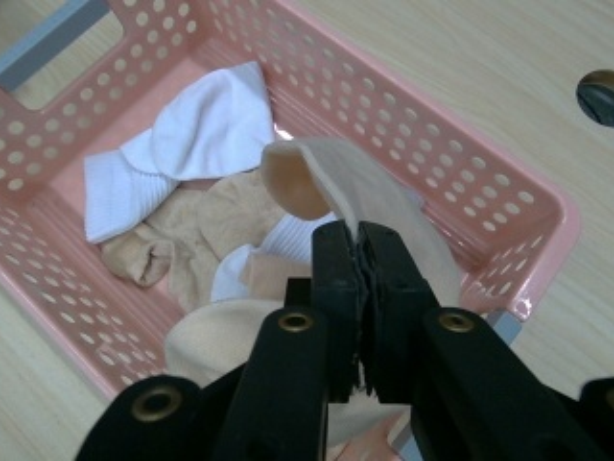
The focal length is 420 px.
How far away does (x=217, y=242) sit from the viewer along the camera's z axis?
10.34 inches

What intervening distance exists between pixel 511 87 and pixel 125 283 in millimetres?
310

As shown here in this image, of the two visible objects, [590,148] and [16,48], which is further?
[590,148]

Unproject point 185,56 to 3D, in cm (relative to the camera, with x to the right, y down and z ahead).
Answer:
(-9.3, -13.4, 32.2)

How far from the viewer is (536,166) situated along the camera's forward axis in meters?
0.292

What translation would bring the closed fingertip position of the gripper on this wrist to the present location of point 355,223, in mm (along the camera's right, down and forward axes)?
(3, -8, 8)

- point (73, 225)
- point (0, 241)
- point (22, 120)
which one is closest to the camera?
point (0, 241)

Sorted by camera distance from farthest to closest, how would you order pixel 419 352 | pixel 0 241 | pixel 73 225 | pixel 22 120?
pixel 73 225
pixel 22 120
pixel 0 241
pixel 419 352

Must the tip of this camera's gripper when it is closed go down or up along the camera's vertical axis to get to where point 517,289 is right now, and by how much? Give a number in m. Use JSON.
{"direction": "down", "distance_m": 0.021}

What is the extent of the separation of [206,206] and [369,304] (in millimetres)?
208

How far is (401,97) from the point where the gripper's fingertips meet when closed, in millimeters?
142

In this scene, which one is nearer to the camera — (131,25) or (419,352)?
(419,352)

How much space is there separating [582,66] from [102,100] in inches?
13.97

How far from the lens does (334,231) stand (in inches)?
4.37

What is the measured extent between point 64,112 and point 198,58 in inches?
4.16

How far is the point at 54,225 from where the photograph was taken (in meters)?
0.290

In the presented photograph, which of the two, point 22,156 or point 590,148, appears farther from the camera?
point 590,148

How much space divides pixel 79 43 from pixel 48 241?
16.9 cm

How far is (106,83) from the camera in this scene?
0.932ft

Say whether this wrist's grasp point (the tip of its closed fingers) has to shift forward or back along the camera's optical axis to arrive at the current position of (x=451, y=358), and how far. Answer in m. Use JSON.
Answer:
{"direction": "back", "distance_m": 0.051}

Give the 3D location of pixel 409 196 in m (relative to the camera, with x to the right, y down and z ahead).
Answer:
(0.068, -0.022, 0.276)

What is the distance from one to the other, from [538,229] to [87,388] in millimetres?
282

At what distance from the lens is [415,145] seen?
0.247 metres

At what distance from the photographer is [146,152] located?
0.282 meters

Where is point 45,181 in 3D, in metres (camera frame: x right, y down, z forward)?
(-0.184, -0.034, 0.295)

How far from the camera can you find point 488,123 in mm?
302

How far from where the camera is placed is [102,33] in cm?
34.0
